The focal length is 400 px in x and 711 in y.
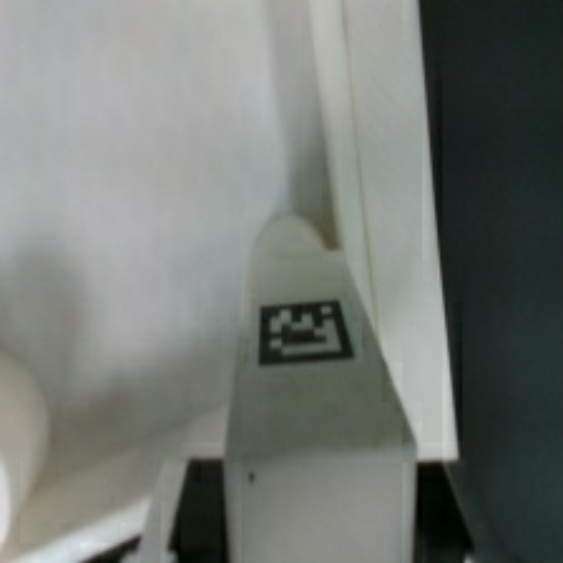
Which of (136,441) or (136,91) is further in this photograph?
(136,441)

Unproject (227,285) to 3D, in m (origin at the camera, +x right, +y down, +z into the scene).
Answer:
(-0.022, 0.002, 0.151)

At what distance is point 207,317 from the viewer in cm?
15.3

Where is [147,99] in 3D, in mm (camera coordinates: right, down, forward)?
(-48, -35, 139)

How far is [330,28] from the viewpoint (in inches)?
4.37

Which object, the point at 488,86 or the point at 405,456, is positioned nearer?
the point at 405,456

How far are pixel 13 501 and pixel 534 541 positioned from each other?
0.683 feet

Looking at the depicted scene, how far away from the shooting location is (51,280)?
149mm

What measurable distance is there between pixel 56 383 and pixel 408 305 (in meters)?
0.133

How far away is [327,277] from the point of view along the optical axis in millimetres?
107

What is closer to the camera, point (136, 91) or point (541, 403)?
point (136, 91)

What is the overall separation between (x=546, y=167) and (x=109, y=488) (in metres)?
0.178

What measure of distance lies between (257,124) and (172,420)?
75 mm

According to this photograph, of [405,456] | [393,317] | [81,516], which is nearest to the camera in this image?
[405,456]

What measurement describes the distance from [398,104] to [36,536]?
153 millimetres

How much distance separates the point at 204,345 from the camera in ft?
0.507

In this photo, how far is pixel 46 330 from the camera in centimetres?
15.2

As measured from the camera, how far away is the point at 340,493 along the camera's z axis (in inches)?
2.67

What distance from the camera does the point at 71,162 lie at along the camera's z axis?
14.2 cm

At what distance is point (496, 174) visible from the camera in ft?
0.481

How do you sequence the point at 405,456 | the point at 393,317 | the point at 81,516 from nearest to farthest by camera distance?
the point at 405,456
the point at 393,317
the point at 81,516

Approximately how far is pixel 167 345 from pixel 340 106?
0.278ft

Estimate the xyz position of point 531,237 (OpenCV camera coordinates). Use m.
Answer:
(0.093, -0.008, 0.151)
